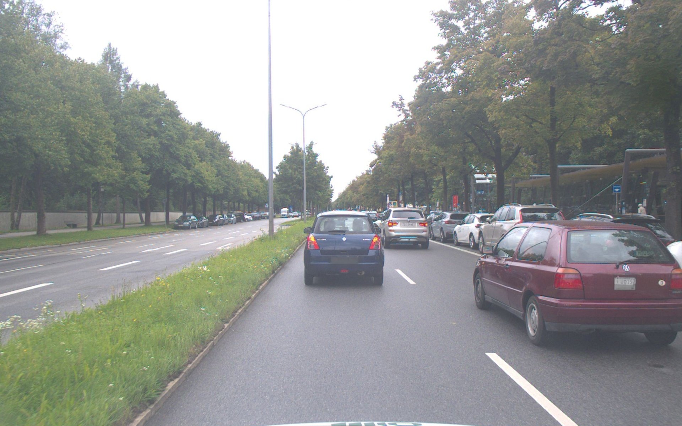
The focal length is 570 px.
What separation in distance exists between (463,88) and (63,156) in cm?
2363

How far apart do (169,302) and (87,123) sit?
32734 mm

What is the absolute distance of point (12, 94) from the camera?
32.5 metres

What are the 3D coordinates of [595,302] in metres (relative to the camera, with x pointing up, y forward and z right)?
(-0.83, 5.37, 2.33)

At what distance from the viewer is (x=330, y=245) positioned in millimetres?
11096

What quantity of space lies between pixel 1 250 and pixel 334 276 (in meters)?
22.6

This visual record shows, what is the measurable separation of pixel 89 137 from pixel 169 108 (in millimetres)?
23606

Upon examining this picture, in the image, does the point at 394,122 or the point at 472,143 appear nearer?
the point at 472,143

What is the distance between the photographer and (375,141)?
74036 mm

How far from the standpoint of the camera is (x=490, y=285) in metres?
8.77

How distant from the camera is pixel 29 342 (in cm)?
512

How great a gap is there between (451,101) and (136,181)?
115 ft

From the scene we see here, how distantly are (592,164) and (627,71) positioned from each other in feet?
92.7

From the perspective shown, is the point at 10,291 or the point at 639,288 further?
the point at 10,291

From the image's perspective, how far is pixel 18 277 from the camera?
49.6ft

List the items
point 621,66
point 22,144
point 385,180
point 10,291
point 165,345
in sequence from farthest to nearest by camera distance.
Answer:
point 385,180 > point 22,144 > point 621,66 > point 10,291 > point 165,345

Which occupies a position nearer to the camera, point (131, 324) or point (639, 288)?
point (639, 288)

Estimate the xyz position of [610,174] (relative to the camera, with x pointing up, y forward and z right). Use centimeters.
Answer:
(221, 3758, 1729)

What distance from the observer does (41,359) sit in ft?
14.1

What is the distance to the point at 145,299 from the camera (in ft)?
25.2

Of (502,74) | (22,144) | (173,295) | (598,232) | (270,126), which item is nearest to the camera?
(598,232)

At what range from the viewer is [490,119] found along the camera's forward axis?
24449mm

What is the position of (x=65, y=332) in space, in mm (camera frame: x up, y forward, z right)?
(-1169, 5723, -2805)
